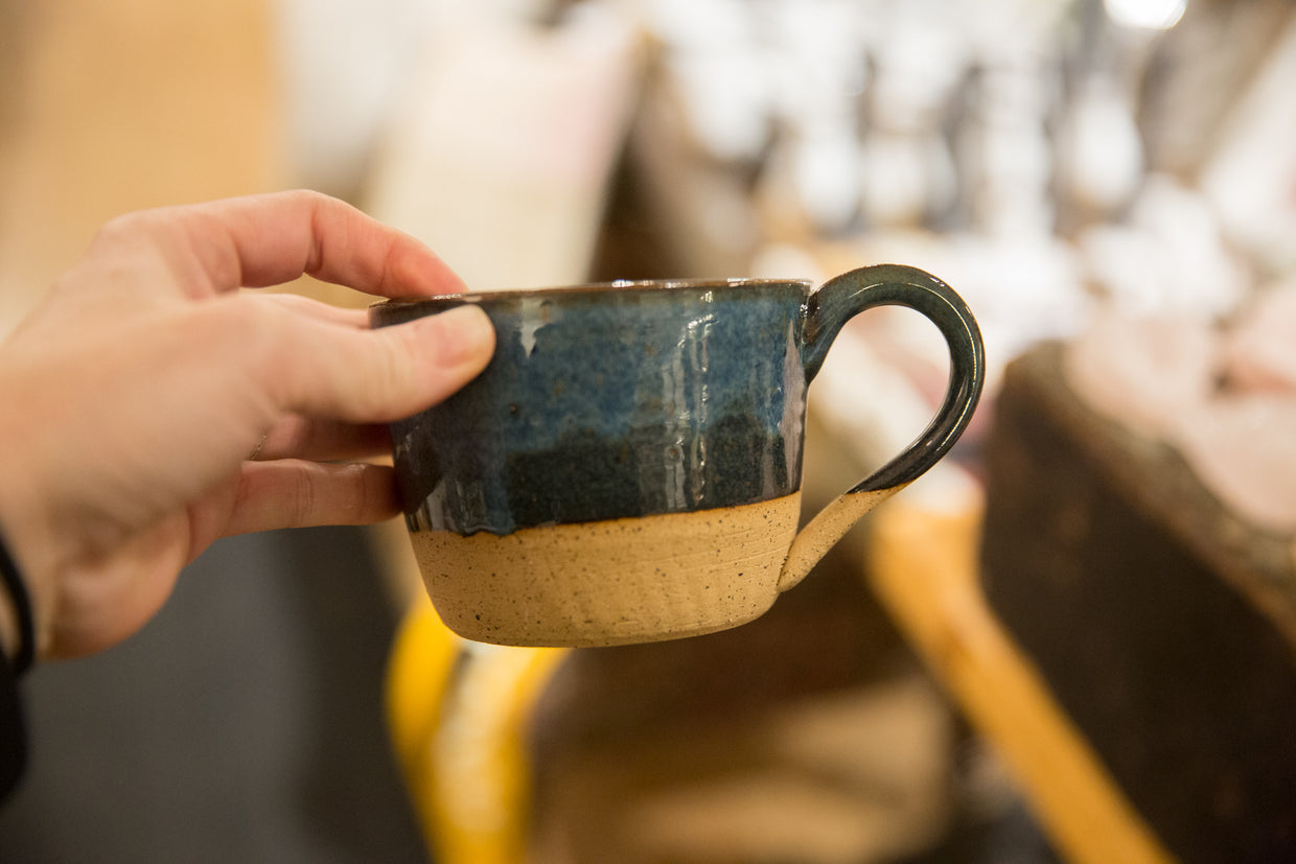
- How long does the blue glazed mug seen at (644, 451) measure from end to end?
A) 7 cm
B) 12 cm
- B) 12 cm
